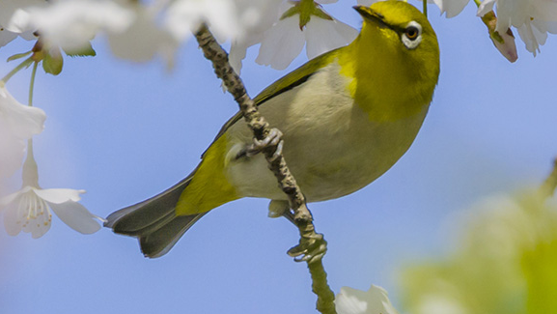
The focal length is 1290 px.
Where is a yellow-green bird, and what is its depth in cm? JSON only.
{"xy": [314, 128], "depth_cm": 39.7}
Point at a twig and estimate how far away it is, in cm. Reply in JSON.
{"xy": [289, 189], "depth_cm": 34.0}
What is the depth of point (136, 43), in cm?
21.9
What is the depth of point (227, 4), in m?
0.22
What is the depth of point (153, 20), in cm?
21.8
